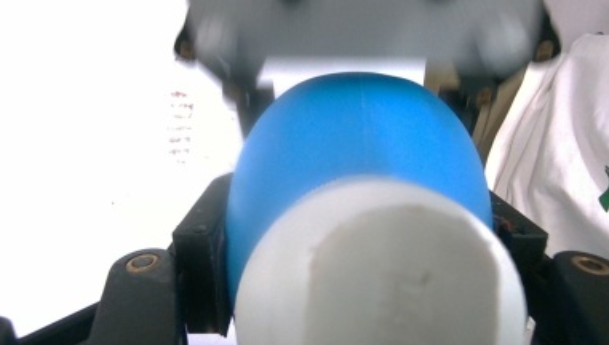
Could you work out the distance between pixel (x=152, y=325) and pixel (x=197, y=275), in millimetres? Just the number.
19
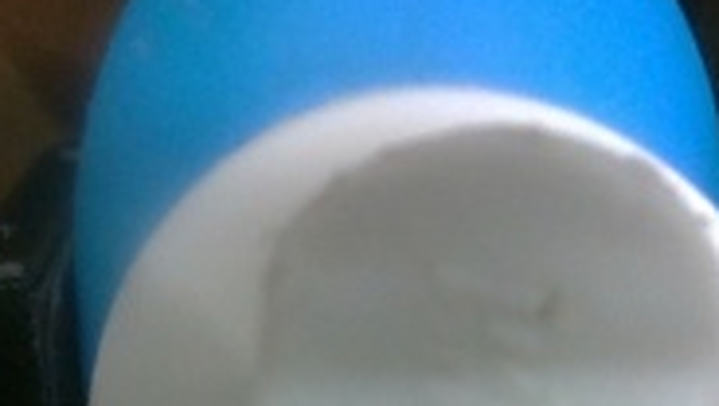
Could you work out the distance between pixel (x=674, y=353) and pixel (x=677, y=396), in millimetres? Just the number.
3
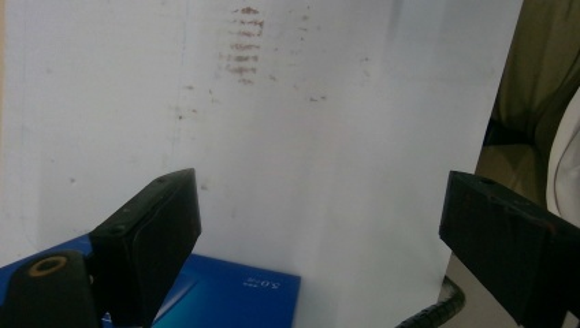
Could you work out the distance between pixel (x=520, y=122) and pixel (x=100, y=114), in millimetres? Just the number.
526
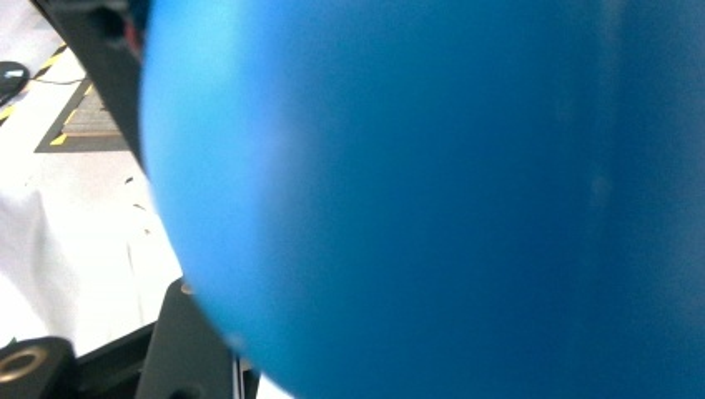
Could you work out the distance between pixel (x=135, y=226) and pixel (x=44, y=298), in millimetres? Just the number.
120
